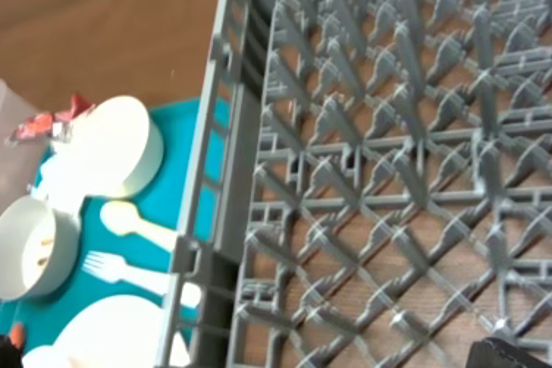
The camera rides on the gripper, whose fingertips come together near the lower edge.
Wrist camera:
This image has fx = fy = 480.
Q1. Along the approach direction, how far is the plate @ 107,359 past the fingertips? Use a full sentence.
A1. The gripper's remaining advance to be level with the plate @ 107,359 is 27.7 centimeters.

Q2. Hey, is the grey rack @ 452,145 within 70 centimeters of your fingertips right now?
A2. Yes.

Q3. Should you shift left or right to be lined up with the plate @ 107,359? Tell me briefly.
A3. The plate @ 107,359 is positioned to the gripper's left.

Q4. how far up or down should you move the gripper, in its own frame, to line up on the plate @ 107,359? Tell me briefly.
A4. The gripper should go 27.3 centimeters down.

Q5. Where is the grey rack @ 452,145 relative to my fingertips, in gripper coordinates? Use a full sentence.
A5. Go 16.5 centimeters to the right, 5.6 centimeters down and 28.7 centimeters forward.

